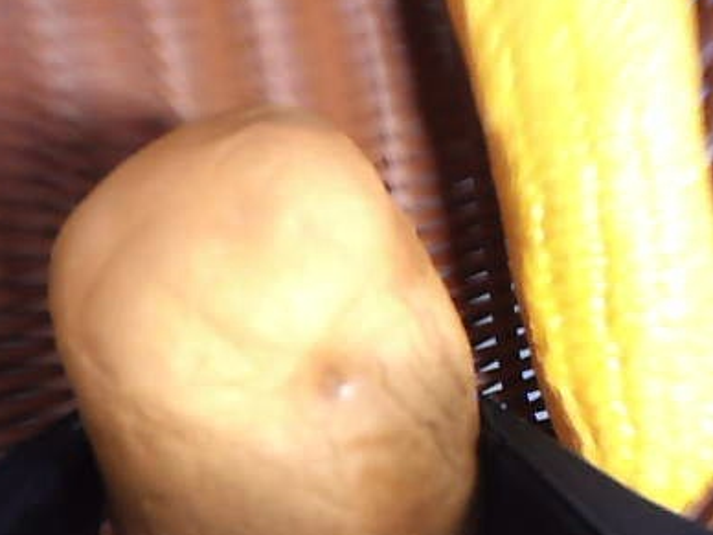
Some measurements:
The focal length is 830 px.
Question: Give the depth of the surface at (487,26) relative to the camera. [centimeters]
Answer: 17.0 cm.

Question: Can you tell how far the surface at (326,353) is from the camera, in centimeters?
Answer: 9.4 cm.

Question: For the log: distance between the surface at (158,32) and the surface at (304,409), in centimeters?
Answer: 11.1 cm.

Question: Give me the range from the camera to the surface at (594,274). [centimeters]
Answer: 17.3 cm.

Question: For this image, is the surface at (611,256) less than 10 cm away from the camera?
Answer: No.

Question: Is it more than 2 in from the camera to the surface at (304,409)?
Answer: Yes.

